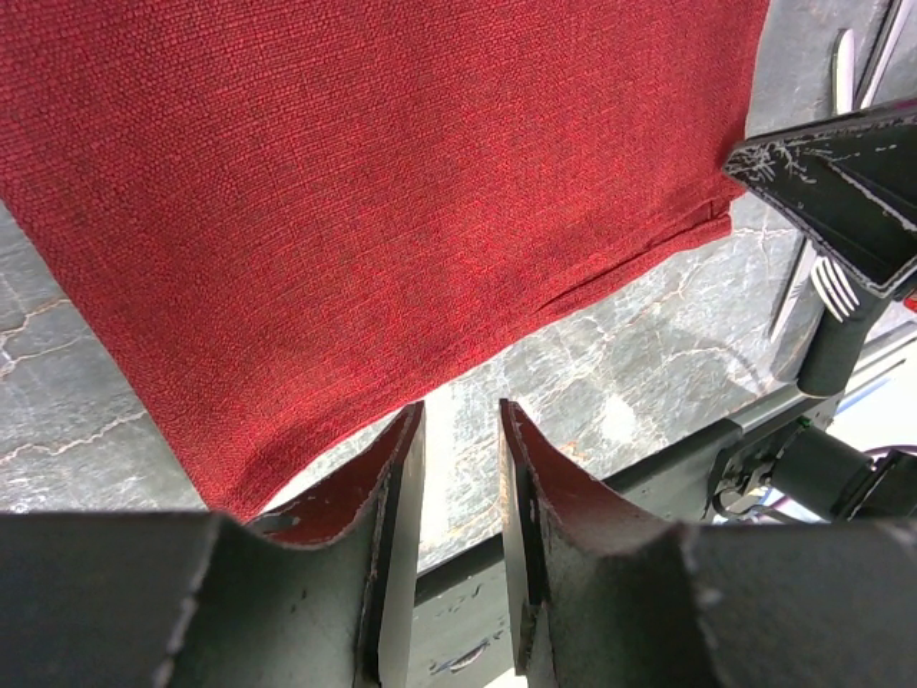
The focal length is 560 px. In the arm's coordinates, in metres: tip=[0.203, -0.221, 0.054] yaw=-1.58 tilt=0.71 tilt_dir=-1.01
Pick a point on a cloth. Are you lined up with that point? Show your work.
Cloth: pixel (304, 208)
Spot straight below the gripper: (382, 350)
Gap right in the image ~ -0.018 m
Gap up in the image ~ 0.050 m
Image right, in the arm's axes = (cos(yaw), sin(yaw)) = (cos(-1.58), sin(-1.58)) = (-0.009, -1.000)
Image up, in the arm's axes = (-sin(yaw), cos(yaw)) = (1.000, -0.009)
Move = gap right * image right + gap up * image up = -0.018 * (-0.009, -1.000) + 0.050 * (1.000, -0.009) = (0.050, 0.018) m
Goal = tip + move = (0.203, -0.221) + (0.050, 0.018) = (0.253, -0.203) m
Length of the move = sqrt(0.050**2 + 0.018**2) = 0.053 m
Lined up (within 0.02 m)? 0.053 >= 0.02, so no
